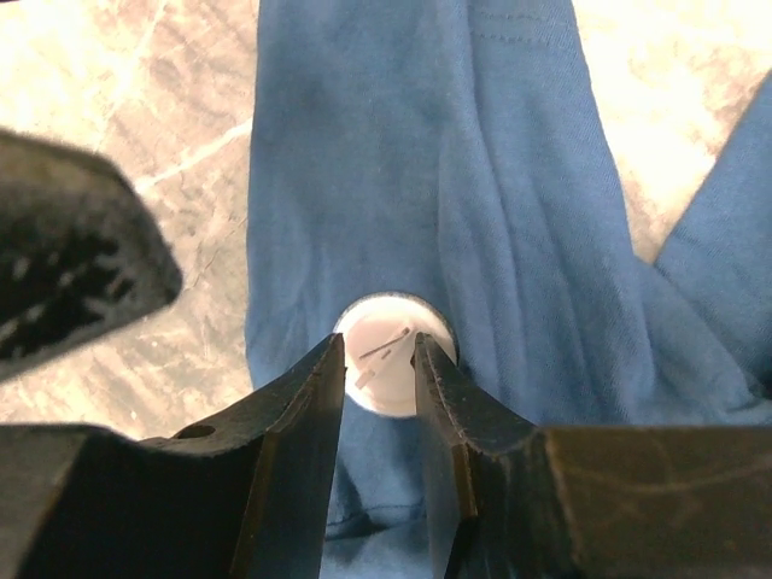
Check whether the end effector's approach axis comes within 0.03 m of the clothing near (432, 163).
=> no
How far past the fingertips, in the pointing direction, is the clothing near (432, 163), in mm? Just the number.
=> 29
